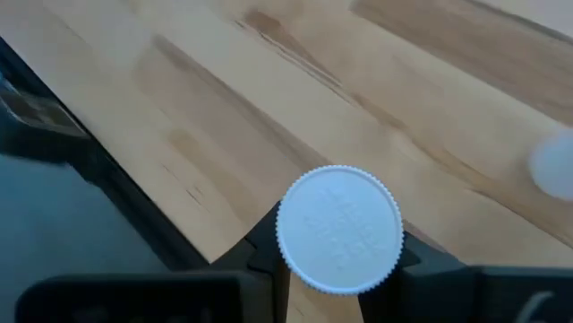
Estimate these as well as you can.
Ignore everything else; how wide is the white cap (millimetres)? 27 mm.
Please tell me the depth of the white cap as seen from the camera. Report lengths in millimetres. 60 mm.
